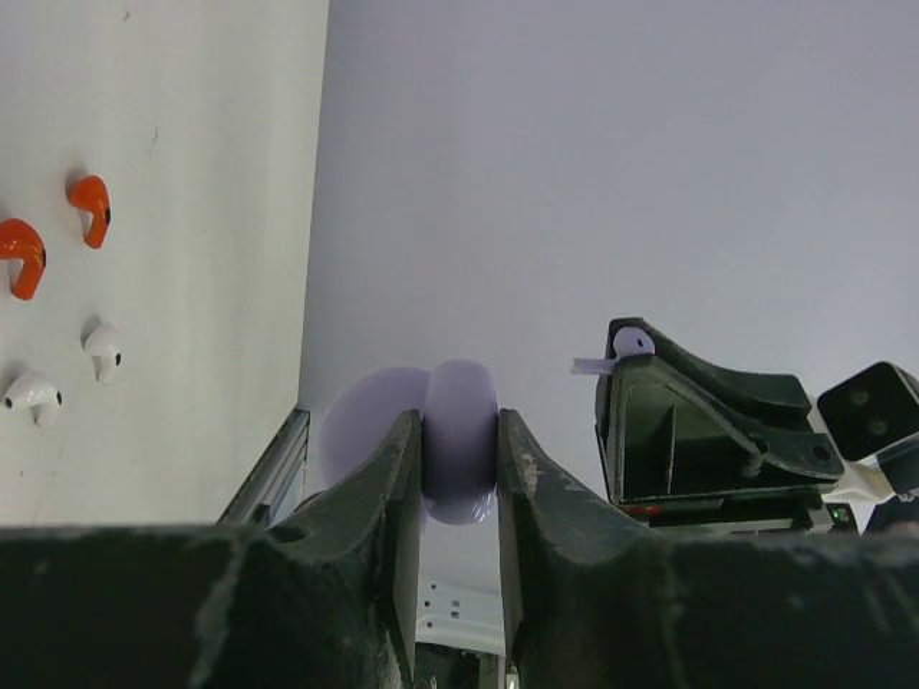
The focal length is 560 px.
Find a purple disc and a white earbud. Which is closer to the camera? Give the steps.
Purple disc: at (461, 402), depth ≈ 14.0 cm
White earbud: at (30, 391), depth ≈ 21.4 cm
Comparison: 14.0 < 21.4
Answer: purple disc
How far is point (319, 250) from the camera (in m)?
0.732
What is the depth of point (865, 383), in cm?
27.7
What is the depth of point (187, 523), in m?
0.413
